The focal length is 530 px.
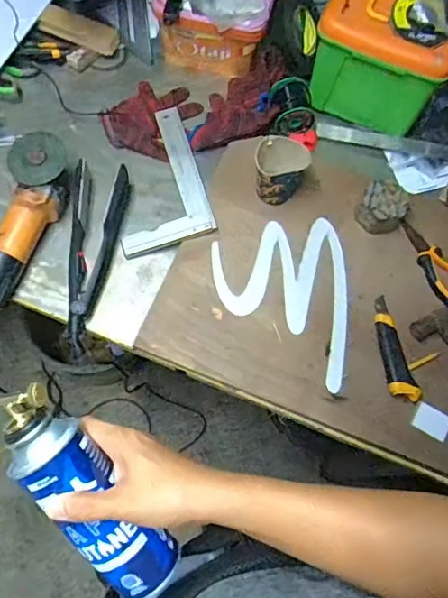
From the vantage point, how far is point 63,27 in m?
0.934

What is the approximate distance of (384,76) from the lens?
80.9cm

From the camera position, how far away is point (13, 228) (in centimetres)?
78.5

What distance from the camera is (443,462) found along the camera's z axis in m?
0.732

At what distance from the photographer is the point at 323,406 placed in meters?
0.761

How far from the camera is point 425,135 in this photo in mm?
952

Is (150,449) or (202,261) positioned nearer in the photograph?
(150,449)

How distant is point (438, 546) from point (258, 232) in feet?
1.758

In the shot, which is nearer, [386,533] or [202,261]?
[386,533]

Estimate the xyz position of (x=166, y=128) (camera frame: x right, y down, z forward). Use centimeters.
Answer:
(-9.7, -28.7, 90.9)

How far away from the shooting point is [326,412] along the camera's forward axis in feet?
2.488

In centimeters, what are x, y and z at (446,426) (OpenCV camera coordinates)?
(31.5, 18.0, 74.4)

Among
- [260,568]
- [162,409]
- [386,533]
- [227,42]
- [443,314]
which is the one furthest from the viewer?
[162,409]

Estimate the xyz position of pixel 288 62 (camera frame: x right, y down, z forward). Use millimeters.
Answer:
(110, -404, 923)

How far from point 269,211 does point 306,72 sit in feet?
0.896

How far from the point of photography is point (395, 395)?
75.7cm

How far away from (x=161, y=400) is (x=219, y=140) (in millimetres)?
805

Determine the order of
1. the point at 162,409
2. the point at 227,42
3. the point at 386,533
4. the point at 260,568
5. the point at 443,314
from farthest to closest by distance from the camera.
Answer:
1. the point at 162,409
2. the point at 227,42
3. the point at 443,314
4. the point at 260,568
5. the point at 386,533

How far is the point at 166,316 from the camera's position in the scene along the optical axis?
79.0 cm

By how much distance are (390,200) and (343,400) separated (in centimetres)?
31.1

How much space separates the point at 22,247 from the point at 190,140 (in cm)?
32.7

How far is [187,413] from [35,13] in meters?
0.992
